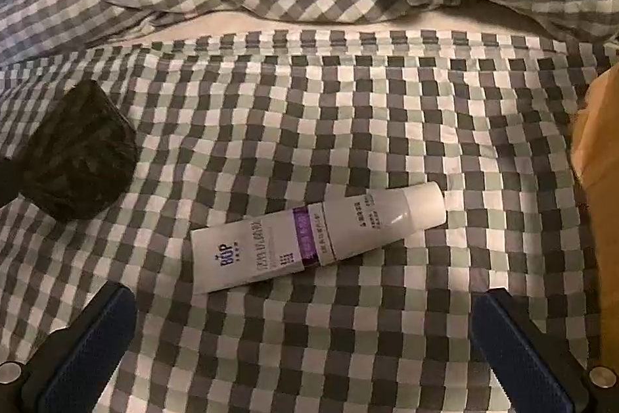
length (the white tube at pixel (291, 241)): 11.6 centimetres.
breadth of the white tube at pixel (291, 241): 2.7 centimetres.
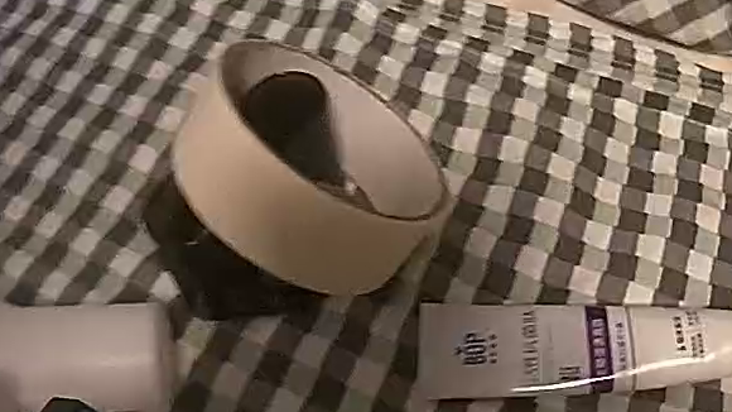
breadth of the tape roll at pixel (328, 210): 7.6 centimetres.
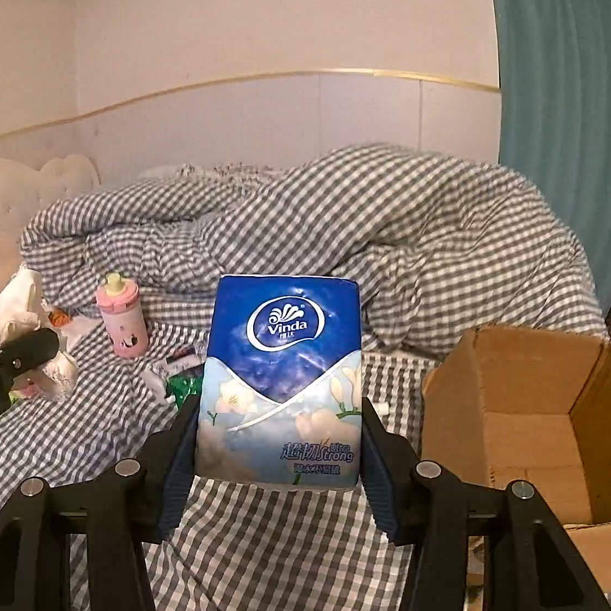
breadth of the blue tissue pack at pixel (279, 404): 5.0 centimetres.
